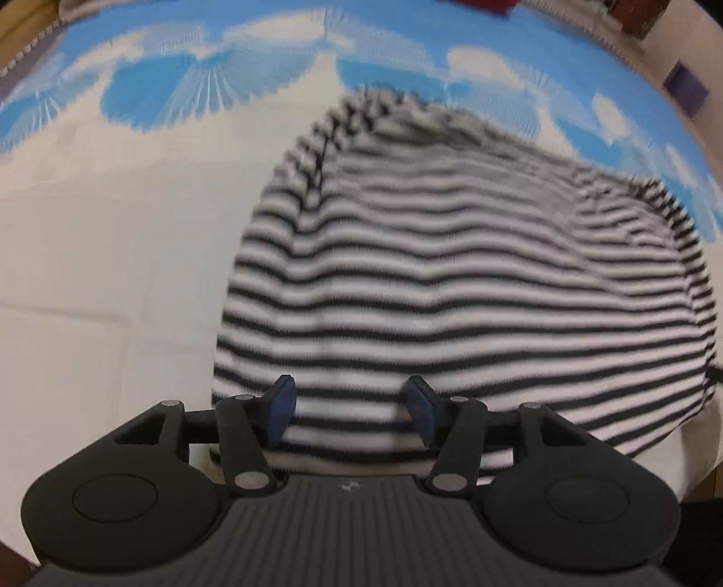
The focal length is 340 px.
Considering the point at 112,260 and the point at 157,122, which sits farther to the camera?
the point at 157,122

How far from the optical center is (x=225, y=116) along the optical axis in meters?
0.278

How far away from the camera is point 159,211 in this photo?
0.234 metres

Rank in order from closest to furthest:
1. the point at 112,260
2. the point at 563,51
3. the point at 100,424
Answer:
the point at 100,424
the point at 112,260
the point at 563,51

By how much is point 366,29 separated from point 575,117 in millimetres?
361

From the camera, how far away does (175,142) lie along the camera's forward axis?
0.261 metres

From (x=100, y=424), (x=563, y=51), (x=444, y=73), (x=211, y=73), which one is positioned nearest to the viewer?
(x=100, y=424)

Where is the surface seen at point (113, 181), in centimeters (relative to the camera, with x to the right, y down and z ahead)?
(-22.4, -11.4, 23.8)

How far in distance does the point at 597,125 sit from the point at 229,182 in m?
0.582

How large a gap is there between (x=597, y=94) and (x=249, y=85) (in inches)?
27.19

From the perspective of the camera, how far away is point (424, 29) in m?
0.426

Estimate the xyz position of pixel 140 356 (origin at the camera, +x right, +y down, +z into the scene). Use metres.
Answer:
(-0.146, 0.036, 0.194)

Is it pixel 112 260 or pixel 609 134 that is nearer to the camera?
pixel 112 260

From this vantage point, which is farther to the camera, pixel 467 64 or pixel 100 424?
pixel 467 64

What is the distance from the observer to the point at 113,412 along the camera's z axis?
178mm

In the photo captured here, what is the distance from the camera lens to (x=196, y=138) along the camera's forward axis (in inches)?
10.42

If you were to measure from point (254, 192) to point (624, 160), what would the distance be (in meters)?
0.558

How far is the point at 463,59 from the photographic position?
0.397 m

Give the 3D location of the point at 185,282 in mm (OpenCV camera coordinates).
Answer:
(-120, -15, 217)

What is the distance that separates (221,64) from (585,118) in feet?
1.845

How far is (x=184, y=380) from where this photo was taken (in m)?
0.194

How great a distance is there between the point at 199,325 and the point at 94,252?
0.124 metres

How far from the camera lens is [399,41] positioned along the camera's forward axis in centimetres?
38.6
